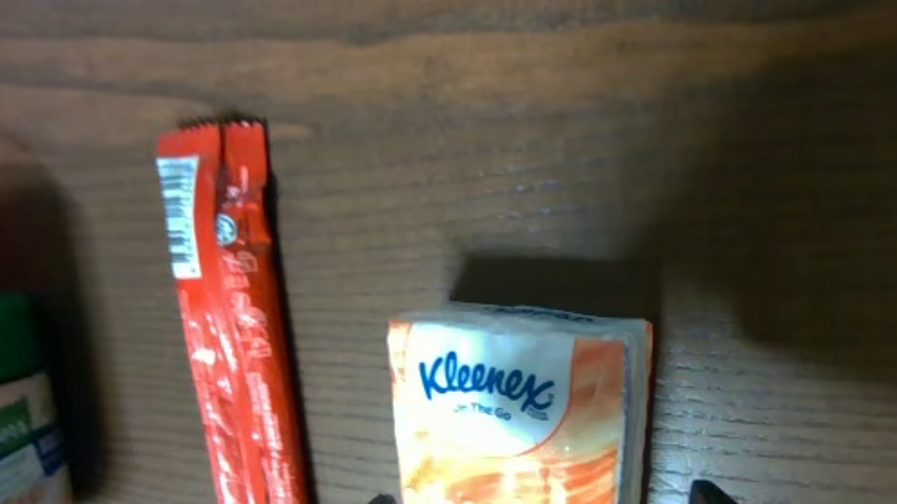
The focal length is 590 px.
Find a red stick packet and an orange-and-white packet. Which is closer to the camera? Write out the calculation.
Red stick packet: pixel (212, 155), depth ≈ 15.1 cm
Orange-and-white packet: pixel (519, 379), depth ≈ 10.9 cm
Comparison: 10.9 < 15.1
Closer to the camera: orange-and-white packet
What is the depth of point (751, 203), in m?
0.120
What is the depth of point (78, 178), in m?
0.182
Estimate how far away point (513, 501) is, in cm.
11.4
